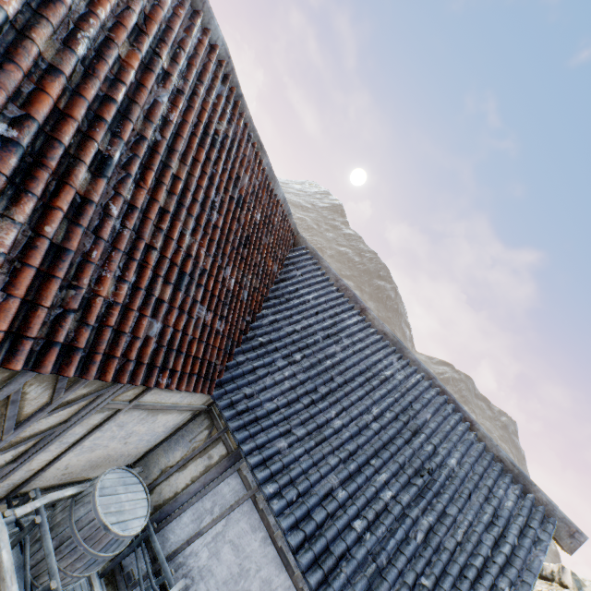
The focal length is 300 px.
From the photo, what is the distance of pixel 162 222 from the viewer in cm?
312

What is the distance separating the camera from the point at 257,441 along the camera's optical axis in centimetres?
408

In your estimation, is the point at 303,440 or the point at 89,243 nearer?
the point at 89,243

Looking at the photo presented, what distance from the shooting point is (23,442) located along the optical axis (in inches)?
111

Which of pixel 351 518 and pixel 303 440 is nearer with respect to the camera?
pixel 351 518

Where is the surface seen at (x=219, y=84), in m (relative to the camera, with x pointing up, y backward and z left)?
(2.86, -4.01, 1.03)

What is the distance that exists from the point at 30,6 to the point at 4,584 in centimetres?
467

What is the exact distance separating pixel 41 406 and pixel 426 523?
484 centimetres

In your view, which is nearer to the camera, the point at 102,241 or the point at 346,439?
the point at 102,241

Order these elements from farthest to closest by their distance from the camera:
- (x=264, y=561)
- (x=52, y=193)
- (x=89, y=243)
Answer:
(x=264, y=561) → (x=89, y=243) → (x=52, y=193)

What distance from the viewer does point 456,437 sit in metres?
5.18

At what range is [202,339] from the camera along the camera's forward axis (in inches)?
157

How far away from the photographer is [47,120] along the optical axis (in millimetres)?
2059

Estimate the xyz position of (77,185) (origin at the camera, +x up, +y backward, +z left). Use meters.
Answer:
(0.83, -2.23, 1.65)

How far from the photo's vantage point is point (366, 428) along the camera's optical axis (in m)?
4.83

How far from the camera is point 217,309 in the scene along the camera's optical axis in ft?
14.1

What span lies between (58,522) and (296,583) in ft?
10.4

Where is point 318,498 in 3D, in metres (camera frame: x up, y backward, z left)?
(-2.64, -3.85, -0.29)

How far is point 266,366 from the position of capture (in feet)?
16.4

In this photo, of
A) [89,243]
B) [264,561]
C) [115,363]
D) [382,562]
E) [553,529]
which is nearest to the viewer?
[89,243]

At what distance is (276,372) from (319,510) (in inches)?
78.0

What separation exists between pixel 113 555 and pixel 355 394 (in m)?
4.00

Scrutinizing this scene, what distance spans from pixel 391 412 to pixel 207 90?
5.60 meters
